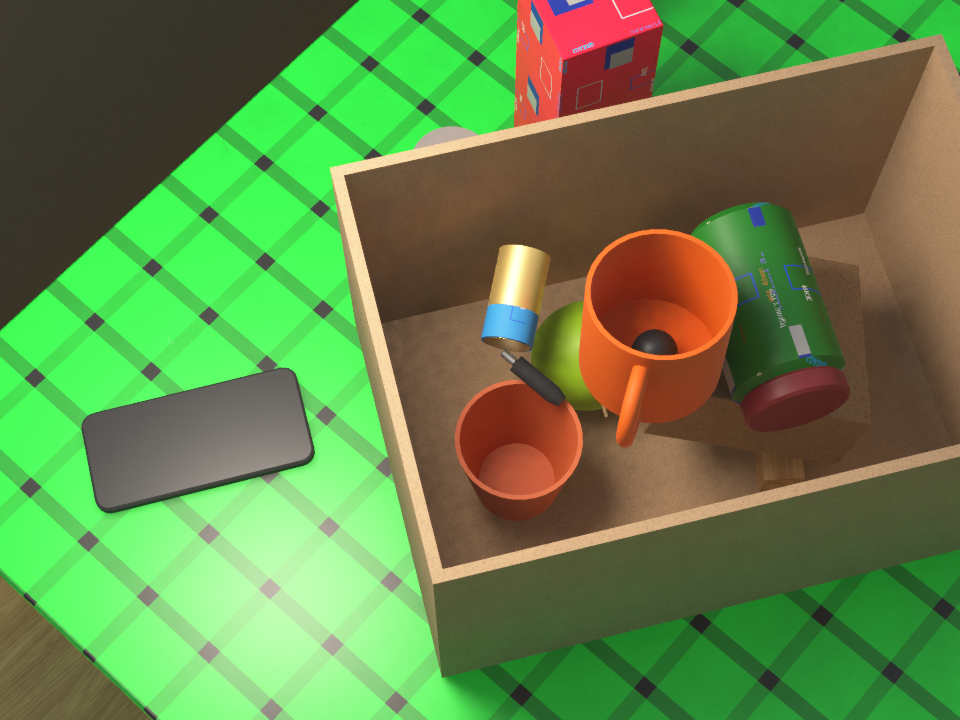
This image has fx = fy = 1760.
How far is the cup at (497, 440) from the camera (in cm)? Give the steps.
True size ≈ 8.2 cm
Opposite edges: (458, 421), (569, 476)
Size in the image = sqrt((569 - 458)^2 + (476 - 421)^2) = 124 px
Depth = focal length * true size / size in the image = 1760 * 8.2 / 124 = 116.4 cm
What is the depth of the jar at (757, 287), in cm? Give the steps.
True size ≈ 13.9 cm
Opposite edges: (731, 208), (803, 424)
Size in the image = sqrt((803 - 731)^2 + (424 - 208)^2) = 228 px
Depth = focal length * true size / size in the image = 1760 * 13.9 / 228 = 107.3 cm
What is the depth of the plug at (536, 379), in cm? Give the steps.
True size ≈ 4.9 cm
Opposite edges: (502, 351), (562, 401)
Size in the image = sqrt((562 - 502)^2 + (401 - 351)^2) = 78 px
Depth = focal length * true size / size in the image = 1760 * 4.9 / 78 = 110.6 cm
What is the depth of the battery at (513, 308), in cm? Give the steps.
True size ≈ 6.5 cm
Opposite edges: (505, 348), (526, 246)
Size in the image = sqrt((526 - 505)^2 + (348 - 246)^2) = 104 px
Depth = focal length * true size / size in the image = 1760 * 6.5 / 104 = 110.0 cm
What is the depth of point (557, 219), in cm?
115.3
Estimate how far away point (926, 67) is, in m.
1.087
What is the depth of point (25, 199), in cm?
168.9
